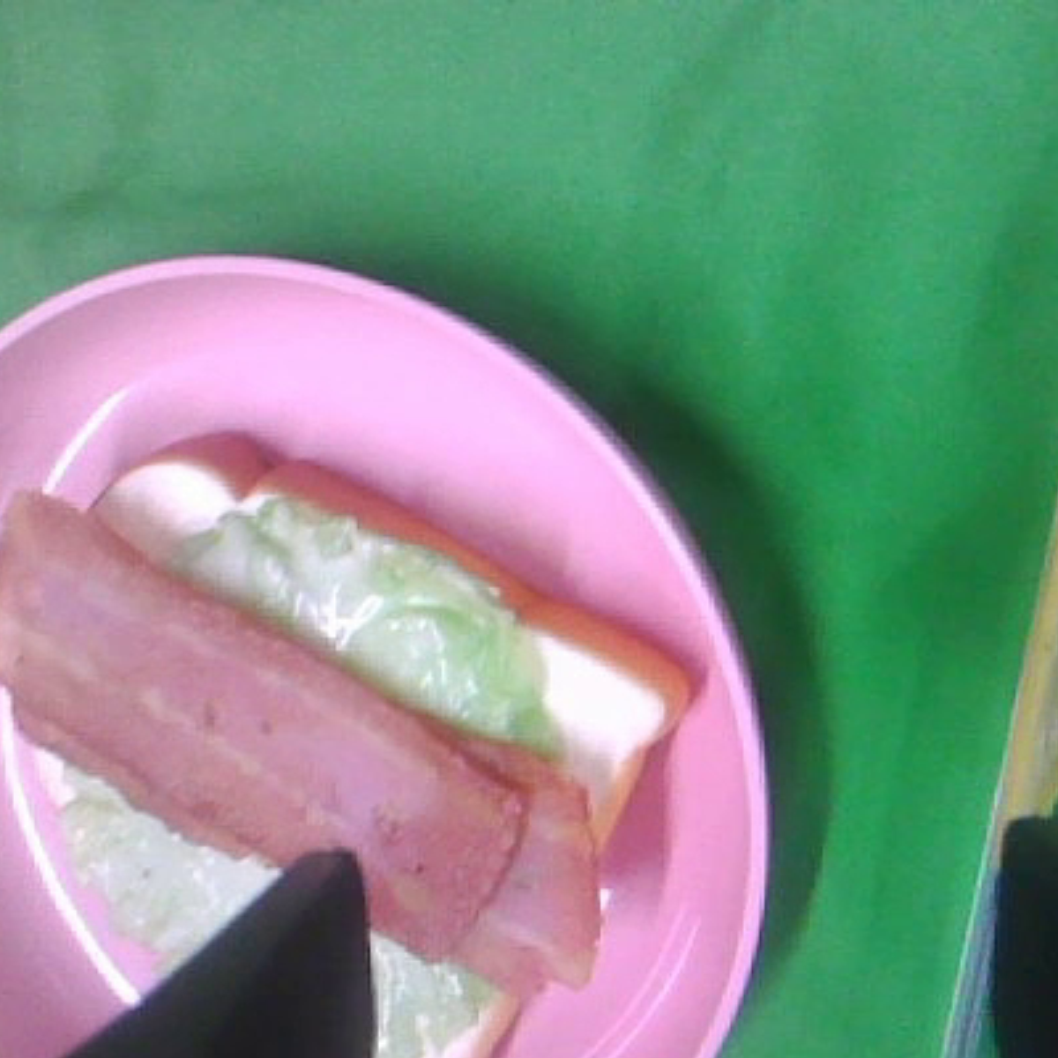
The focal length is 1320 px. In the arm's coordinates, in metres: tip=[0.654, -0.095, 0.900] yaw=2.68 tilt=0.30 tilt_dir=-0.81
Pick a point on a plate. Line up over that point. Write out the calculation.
Plate: at (326, 363)
Going straight down, the gripper lands at: (860, 552)
Gap right in the image ≈ -0.112 m
Gap up in the image ≈ 0.034 m
Image right, in the arm's axes = (cos(yaw), sin(yaw)) = (cos(2.68), sin(2.68)) = (-0.895, 0.445)
Image up, in the arm's axes = (-sin(yaw), cos(yaw)) = (-0.445, -0.895)
Move = gap right × image right + gap up × image up = -0.112 × (-0.895, 0.445) + 0.034 × (-0.445, -0.895) = (0.085, -0.080) m
Target = tip + move = (0.654, -0.095) + (0.085, -0.080) = (0.739, -0.175) m
Distance to move = √(0.085² + (-0.080)²) = 0.117 m
Lined up to begin with (within 0.02 m)? 0.117 ≥ 0.02, so no
